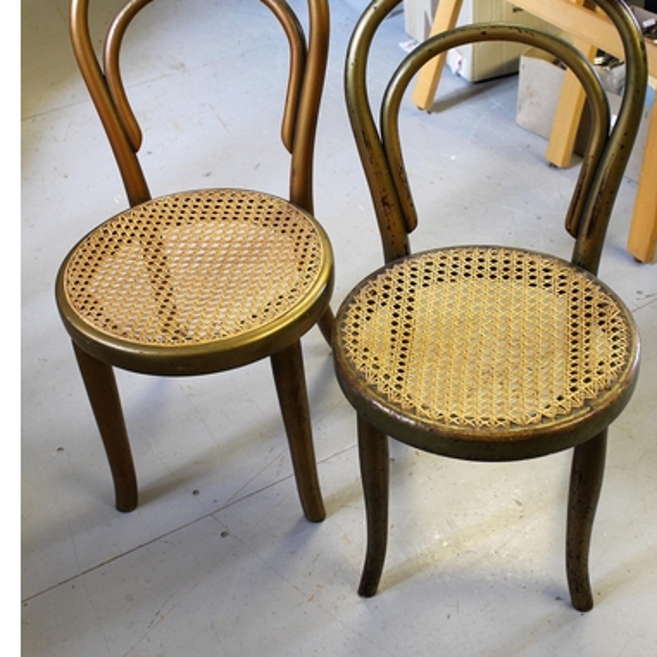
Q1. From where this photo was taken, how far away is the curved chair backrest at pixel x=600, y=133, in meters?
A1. 1.4 metres

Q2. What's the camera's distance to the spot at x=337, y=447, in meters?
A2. 1.7 metres

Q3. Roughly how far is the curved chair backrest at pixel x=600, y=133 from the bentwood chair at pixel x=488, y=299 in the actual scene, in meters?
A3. 0.2 metres

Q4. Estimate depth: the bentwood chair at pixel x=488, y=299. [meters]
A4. 1.4 metres

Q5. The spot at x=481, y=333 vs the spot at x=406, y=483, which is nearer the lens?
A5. the spot at x=481, y=333

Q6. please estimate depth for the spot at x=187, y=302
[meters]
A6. 1.4 metres

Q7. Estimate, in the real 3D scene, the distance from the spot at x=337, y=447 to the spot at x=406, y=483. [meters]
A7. 0.1 metres

